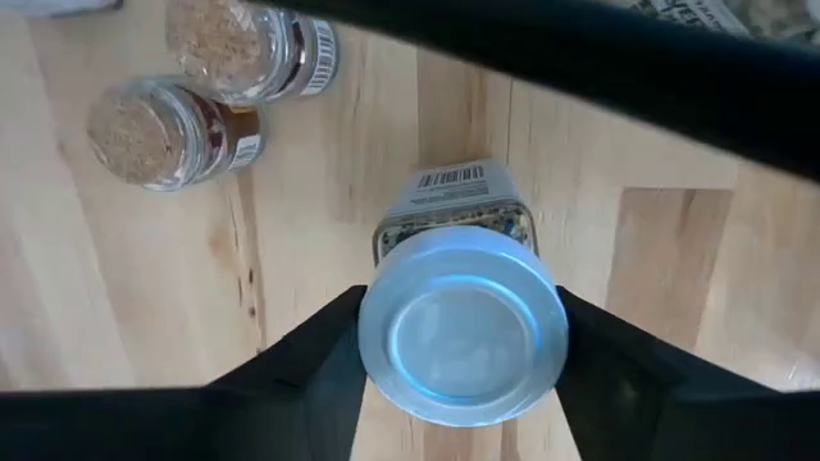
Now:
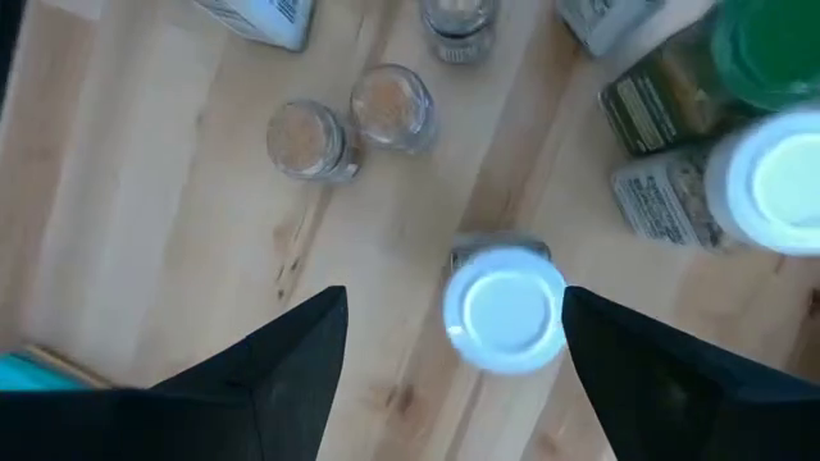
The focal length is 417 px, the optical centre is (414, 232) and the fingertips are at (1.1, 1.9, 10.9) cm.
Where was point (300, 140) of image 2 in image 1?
[136, 140]
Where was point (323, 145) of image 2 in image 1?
[167, 135]
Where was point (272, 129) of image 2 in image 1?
[97, 142]
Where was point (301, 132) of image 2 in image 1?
[132, 130]
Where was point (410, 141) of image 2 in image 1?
[294, 77]
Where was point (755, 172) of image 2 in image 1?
out of view
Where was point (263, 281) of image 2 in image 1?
[226, 303]
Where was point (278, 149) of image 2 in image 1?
[118, 165]
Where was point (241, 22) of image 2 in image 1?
out of view
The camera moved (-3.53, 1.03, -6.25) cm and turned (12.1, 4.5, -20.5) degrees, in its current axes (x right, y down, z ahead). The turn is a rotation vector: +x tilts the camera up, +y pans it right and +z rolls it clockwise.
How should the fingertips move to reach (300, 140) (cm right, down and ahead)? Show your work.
Same point in image 1: (136, 140)
Lens distortion: small
Corrected for the turn = (136, 140) rotated by (-12.1, -4.5, 20.5) degrees = (138, 128)
Disparity in x = 138 − 300 = -162 px
Pixels from centre = 138 − 414 = -276 px
Depth = (focal length × move right − pixels from centre × move ahead) ÷ disparity = (417 × (-3.53) − (-276) × (-6.25)) ÷ (-162) = (-1472.01 − 1725) ÷ (-162) = -3197.01 ÷ (-162) = 19.7 cm
Right of the camera = (x − centre x) × depth ÷ focal length = (300 − 414) × 19.7 ÷ 417 = -5.4 cm
Down from the camera = (y − centre y) × depth ÷ focal length = (140 − 232) × 19.7 ÷ 417 = -4.3 cm
From the fingertips = (right, down, depth) − fingertips = (-5.4, -4.3, 19.7) − (1.1, 1.9, 10.9) = (-6.5, -6.2, 8.8) cm
Between the fingers? no
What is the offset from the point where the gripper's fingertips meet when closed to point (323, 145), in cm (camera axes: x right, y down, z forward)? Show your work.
Same point in image 1: (167, 135)
Lens distortion: small
Corrected for the turn = (167, 135) rotated by (-12.1, -4.5, 20.5) degrees = (170, 135)
Disparity in x = 170 − 323 = -153 px
Pixels from centre = 170 − 414 = -244 px
Depth = (focal length × move right − pixels from centre × move ahead) ÷ disparity = (417 × (-3.53) − (-244) × (-6.25)) ÷ (-153) = (-1472.01 − 1525) ÷ (-153) = -2997.01 ÷ (-153) = 19.6 cm
Right of the camera = (x − centre x) × depth ÷ focal length = (323 − 414) × 19.6 ÷ 417 = -4.3 cm
Down from the camera = (y − centre y) × depth ÷ focal length = (145 − 232) × 19.6 ÷ 417 = -4.1 cm
From the fingertips = (right, down, depth) − fingertips = (-4.3, -4.1, 19.6) − (1.1, 1.9, 10.9) = (-5.4, -6.0, 8.7) cm
Between the fingers? no
